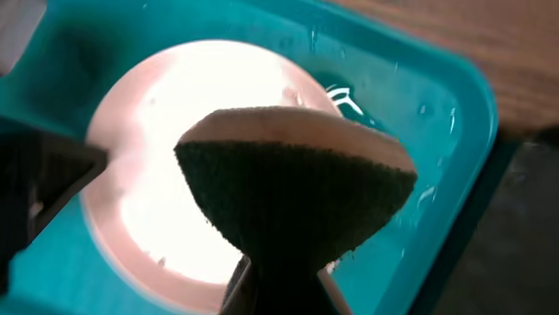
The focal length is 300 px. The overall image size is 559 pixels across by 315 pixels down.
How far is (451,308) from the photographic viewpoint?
0.222 meters

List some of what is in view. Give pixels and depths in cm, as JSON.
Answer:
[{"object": "dark sponge", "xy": [296, 194], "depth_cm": 6.6}]

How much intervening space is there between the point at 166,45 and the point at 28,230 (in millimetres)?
133

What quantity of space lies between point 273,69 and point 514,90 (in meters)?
0.163

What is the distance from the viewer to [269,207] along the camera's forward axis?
6.8cm

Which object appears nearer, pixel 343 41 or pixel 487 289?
pixel 343 41

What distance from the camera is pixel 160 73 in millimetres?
204

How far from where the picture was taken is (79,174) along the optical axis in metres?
0.182

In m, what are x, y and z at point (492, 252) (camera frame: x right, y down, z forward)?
(0.155, 0.069, 0.214)

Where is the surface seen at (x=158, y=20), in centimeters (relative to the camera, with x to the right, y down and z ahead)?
(-8.1, -9.2, 19.8)

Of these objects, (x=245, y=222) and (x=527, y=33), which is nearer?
(x=245, y=222)

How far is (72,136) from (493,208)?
1.000 feet

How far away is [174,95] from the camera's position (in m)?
0.206

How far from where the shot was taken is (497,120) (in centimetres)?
18.6

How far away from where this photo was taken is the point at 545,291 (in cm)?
21.8

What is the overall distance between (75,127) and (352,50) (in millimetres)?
201

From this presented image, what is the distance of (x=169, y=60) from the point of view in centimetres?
20.2

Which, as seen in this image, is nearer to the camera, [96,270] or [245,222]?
[245,222]
